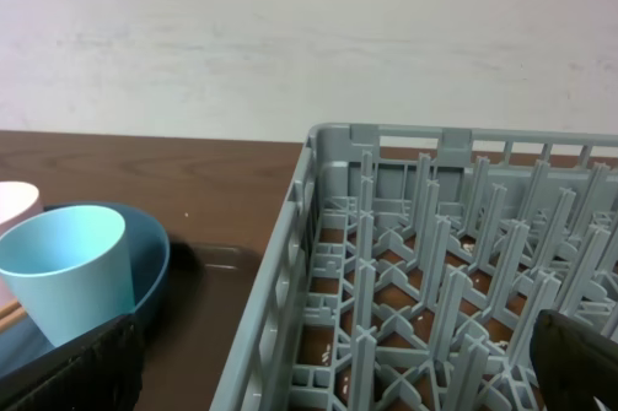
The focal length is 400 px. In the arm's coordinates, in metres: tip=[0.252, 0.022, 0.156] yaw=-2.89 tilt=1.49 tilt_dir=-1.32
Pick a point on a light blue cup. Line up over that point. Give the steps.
Light blue cup: pixel (59, 258)
Going straight down, the gripper lands: below the image
Gap right in the image ~ -0.195 m
Gap up in the image ~ 0.160 m
Image right, in the arm's axes = (cos(yaw), sin(yaw)) = (cos(-2.89), sin(-2.89)) = (-0.969, -0.249)
Image up, in the arm's axes = (-sin(yaw), cos(yaw)) = (0.249, -0.969)
Move = gap right * image right + gap up * image up = -0.195 * (-0.969, -0.249) + 0.160 * (0.249, -0.969) = (0.229, -0.106) m
Goal = tip + move = (0.252, 0.022) + (0.229, -0.106) = (0.481, -0.084) m
Length of the move = sqrt(0.229**2 + (-0.106)**2) = 0.252 m
Already lined up (within 0.02 m)? 0.252 >= 0.02, so no
